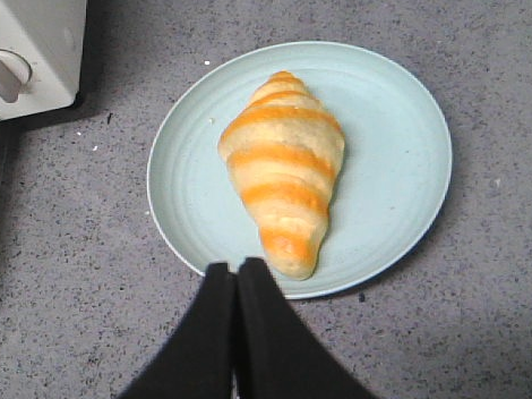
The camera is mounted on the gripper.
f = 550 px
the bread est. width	3.0 inches.
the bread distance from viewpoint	13.3 inches.
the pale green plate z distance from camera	14.3 inches.
